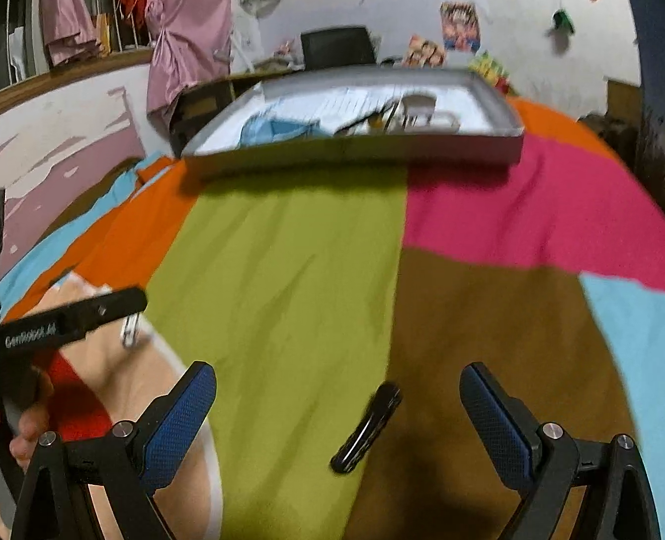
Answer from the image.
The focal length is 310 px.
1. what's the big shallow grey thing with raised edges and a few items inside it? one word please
tray
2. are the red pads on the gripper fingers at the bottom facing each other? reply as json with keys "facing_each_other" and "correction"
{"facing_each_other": true, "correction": "the pads are blue, not red"}
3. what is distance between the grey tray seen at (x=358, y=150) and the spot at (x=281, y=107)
22.9 centimetres
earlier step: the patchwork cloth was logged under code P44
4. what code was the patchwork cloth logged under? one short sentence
the cloth was logged under code P44.
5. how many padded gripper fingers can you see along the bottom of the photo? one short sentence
there are two padded gripper fingers.
